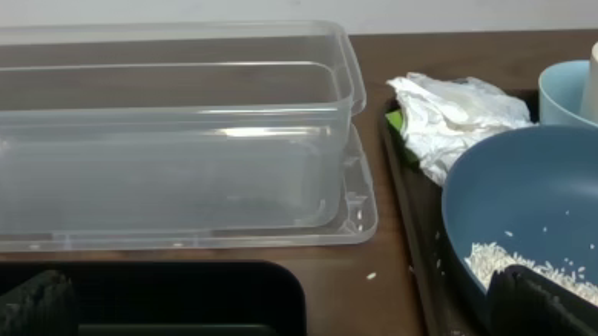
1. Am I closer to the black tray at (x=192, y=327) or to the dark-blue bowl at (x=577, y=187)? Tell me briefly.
Pretty sure it's the black tray.
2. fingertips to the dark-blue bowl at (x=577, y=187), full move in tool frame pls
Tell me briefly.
You'd move 20.3 cm right, 11.9 cm down and 21.3 cm forward.
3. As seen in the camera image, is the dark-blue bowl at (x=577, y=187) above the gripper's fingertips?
Yes.
